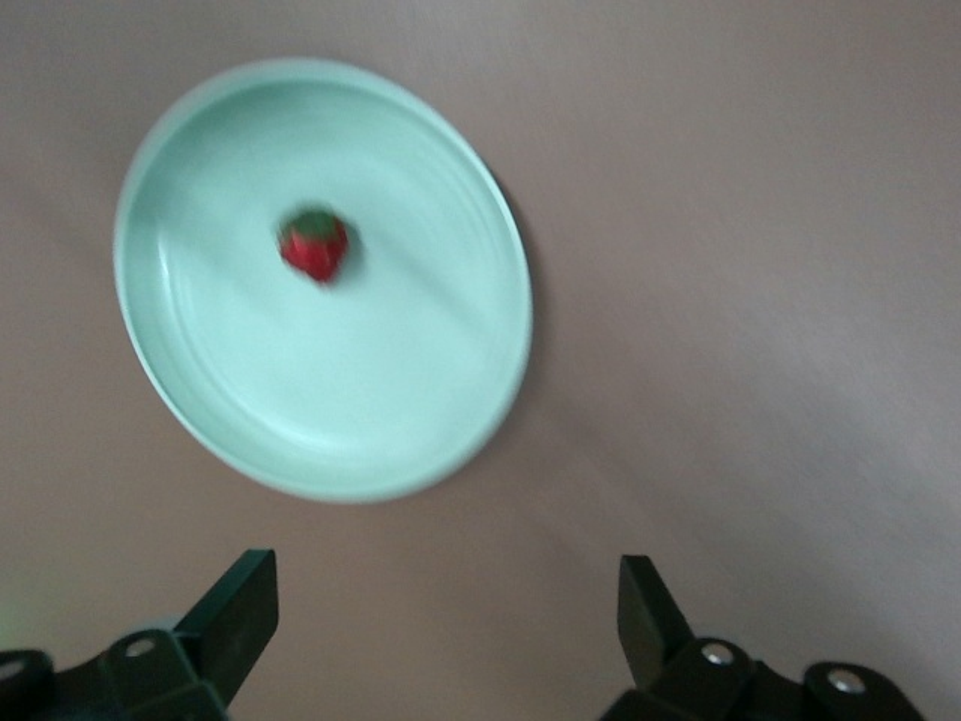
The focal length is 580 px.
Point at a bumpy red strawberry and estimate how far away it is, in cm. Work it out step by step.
Location: (316, 233)
Edge pixels: (282, 226), (343, 256)
Size in pixels = sqrt((343 - 282)**2 + (256 - 226)**2) = 68 px
Physical size ~ 2.9 cm
Distance = focal length * physical size / size in pixels = 580 * 2.9 / 68 = 24.7 cm
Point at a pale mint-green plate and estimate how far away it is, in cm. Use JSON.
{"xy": [355, 389], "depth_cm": 29.7}
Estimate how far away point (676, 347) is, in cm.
27.4
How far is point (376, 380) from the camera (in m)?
0.294
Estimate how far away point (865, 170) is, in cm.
24.1
